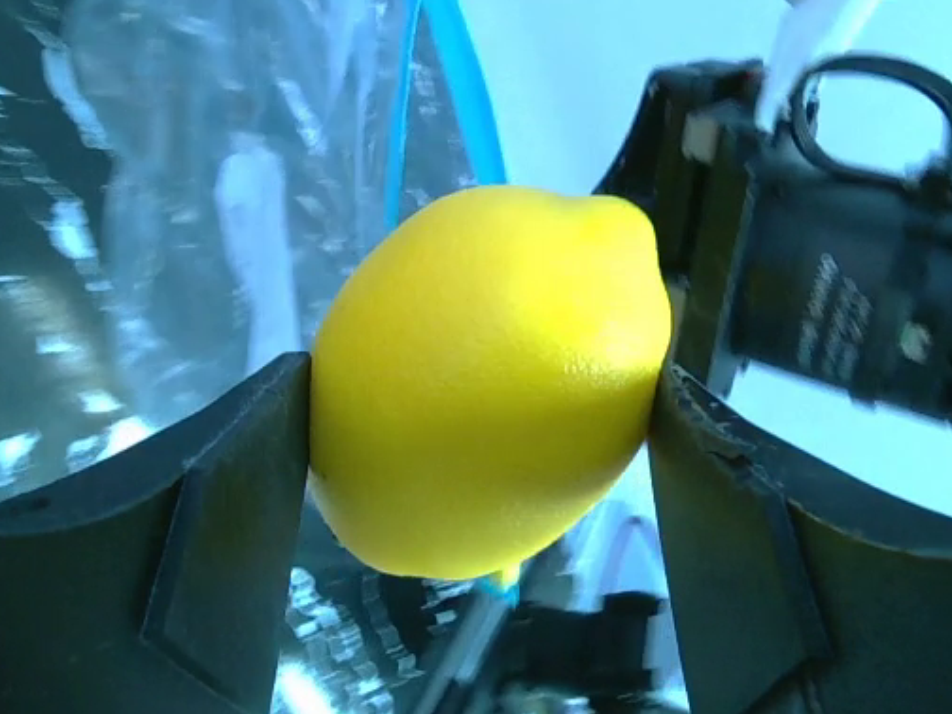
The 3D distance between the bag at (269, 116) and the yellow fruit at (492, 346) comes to 38.1 cm.
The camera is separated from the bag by 45.7 cm.
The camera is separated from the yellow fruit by 12.1 cm.
